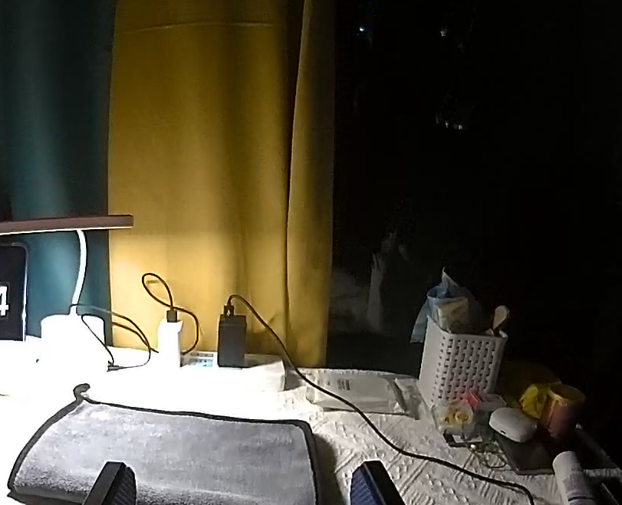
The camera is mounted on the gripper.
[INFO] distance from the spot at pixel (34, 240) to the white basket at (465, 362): 25.9 in
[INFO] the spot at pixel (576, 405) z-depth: 20.7 in
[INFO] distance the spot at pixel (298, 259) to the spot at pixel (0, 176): 19.5 in
